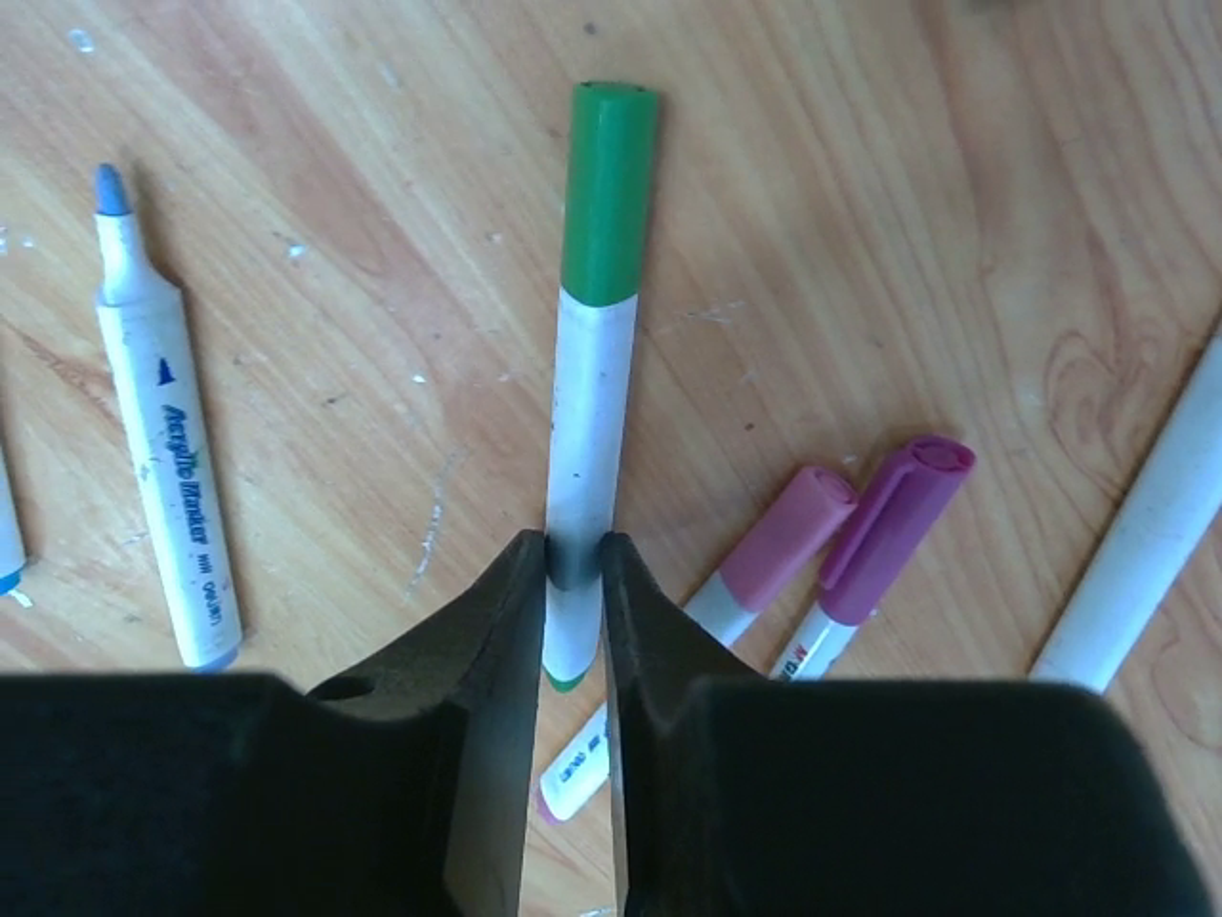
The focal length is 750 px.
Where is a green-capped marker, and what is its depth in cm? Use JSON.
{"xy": [613, 113], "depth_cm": 9.8}
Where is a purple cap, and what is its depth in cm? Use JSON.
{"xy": [919, 478], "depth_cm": 13.1}
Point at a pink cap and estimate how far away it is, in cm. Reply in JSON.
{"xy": [816, 501], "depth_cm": 13.6}
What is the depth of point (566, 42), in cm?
10.5
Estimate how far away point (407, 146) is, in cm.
11.4
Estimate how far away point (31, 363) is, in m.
0.138
